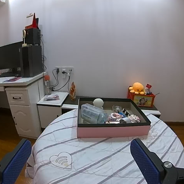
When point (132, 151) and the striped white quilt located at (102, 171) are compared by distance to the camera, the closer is point (132, 151).
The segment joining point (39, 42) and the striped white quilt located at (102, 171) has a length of 1.49 m.
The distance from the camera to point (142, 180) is 0.23 m.
